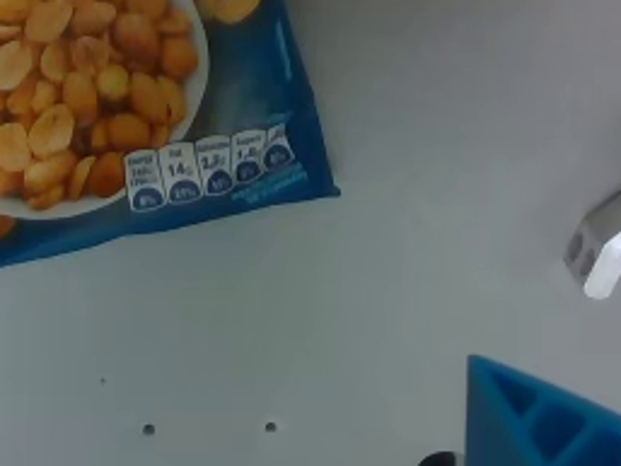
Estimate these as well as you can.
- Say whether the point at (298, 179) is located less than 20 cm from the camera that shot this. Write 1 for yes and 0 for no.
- 0
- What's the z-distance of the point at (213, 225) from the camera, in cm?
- 40.3 cm
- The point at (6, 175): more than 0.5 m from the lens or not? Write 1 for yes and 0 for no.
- 0
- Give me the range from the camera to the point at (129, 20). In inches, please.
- 13.9 in
